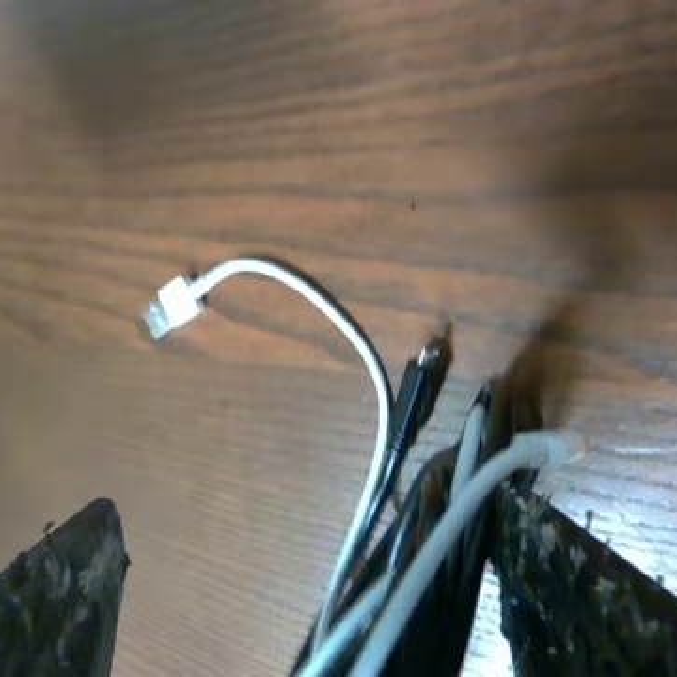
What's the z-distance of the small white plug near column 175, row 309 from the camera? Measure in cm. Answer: Approximately 24.1 cm.
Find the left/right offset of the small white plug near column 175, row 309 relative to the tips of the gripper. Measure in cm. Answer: 4.7 cm left.
